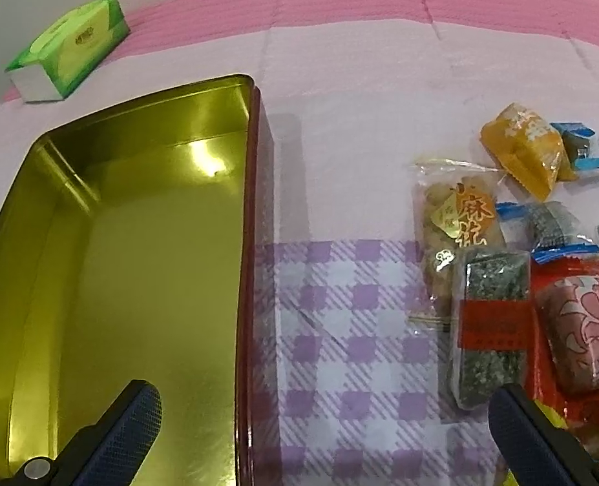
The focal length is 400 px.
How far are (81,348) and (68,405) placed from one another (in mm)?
35

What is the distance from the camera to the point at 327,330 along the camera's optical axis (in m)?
0.186

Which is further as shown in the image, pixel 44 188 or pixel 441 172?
pixel 44 188

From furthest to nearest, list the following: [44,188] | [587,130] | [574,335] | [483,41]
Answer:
[483,41] → [44,188] → [587,130] → [574,335]

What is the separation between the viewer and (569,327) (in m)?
0.132

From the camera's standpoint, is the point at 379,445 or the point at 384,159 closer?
the point at 379,445

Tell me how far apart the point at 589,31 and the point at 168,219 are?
0.452m

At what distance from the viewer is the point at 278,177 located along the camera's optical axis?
243 millimetres

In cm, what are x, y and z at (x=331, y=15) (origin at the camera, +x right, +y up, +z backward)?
(2.8, 22.9, -35.1)

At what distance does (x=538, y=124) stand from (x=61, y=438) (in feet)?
1.063

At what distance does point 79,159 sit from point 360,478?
28.4 centimetres

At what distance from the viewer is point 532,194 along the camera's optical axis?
8.14 inches

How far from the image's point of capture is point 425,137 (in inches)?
9.54

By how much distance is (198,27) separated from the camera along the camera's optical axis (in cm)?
38.6

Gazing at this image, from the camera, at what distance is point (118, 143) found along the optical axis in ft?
0.865

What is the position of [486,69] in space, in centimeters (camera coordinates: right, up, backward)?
(14.8, 14.3, -27.4)

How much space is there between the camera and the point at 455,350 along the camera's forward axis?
0.142 metres

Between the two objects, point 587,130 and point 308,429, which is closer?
point 308,429

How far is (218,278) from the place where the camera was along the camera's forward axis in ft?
0.690

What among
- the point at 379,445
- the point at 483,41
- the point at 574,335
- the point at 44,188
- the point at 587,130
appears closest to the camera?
the point at 574,335

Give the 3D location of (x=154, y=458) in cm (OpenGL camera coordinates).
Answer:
(-7.3, -10.4, -16.5)

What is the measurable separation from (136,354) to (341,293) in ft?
0.375

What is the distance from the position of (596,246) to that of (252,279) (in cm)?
16.4
